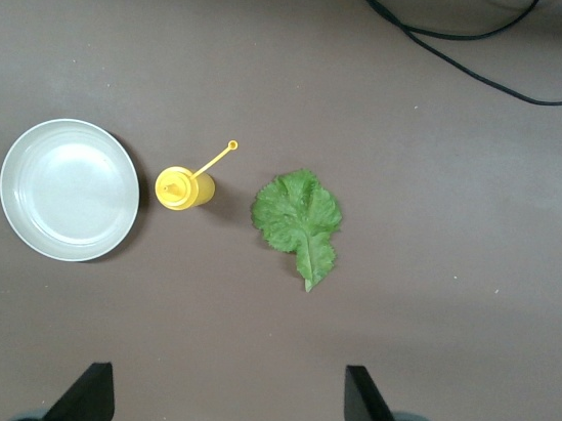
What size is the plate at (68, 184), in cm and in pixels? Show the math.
True size ~ 19.8 cm
Edges: (69, 119), (69, 260)
Apparent size = 260 - 119 = 141 px
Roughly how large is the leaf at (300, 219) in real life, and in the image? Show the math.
True size ~ 14.2 cm
Edges: (271, 182), (334, 260)
Apparent size = sqrt((334 - 271)**2 + (260 - 182)**2) = 100 px
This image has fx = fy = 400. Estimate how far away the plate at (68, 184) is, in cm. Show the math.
Depth = focal length * true size / apparent size = 400 * 19.8 / 141 = 56.2 cm
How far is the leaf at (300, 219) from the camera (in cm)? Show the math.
Depth = focal length * true size / apparent size = 400 * 14.2 / 100 = 56.8 cm
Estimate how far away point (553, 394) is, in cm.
58.3
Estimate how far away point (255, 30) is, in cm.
54.3
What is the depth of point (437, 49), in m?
0.54
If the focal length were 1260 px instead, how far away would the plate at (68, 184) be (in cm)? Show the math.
Depth = focal length * true size / apparent size = 1260 * 19.8 / 141 = 176.9 cm
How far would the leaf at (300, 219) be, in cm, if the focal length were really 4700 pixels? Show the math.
Depth = focal length * true size / apparent size = 4700 * 14.2 / 100 = 667.4 cm
